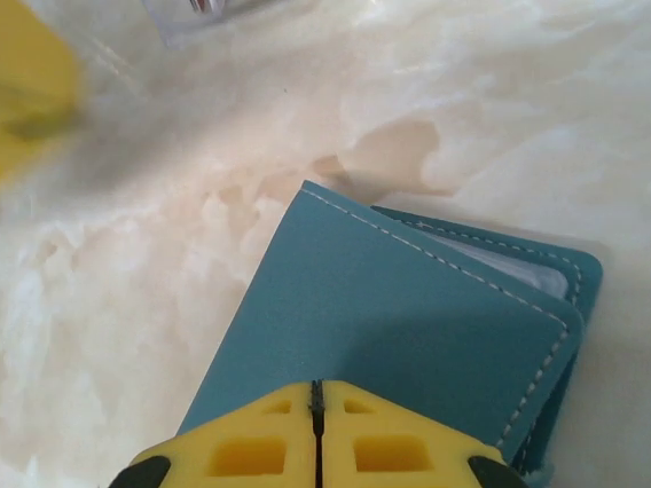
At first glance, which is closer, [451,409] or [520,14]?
[451,409]

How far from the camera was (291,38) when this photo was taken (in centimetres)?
15.6

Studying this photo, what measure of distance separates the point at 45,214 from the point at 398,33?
0.158 m

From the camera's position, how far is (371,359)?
9.5 cm

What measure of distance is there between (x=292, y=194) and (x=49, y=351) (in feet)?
0.352

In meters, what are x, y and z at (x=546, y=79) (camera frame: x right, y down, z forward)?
(0.055, -0.041, 0.113)

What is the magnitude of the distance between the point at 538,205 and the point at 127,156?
147 millimetres

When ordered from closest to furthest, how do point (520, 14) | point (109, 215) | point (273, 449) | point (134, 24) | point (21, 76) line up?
point (273, 449)
point (21, 76)
point (520, 14)
point (109, 215)
point (134, 24)

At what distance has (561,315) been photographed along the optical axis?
0.275 feet

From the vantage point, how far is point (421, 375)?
3.60 inches

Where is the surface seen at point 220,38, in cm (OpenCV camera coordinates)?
(-4.1, -8.0, 17.2)

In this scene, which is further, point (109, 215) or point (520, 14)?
point (109, 215)

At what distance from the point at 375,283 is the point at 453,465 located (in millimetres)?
42

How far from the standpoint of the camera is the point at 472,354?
0.089 meters

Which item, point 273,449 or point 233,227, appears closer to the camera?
point 273,449

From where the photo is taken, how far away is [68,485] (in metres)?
0.138

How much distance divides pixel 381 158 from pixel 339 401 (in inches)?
2.75

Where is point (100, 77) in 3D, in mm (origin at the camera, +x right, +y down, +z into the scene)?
(-102, -76, 201)

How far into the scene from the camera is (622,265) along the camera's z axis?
9.4 centimetres

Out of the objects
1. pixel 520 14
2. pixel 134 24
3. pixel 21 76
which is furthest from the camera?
pixel 134 24

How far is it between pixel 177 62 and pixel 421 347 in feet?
0.496

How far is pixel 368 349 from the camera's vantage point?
96 millimetres

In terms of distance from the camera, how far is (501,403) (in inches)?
3.39
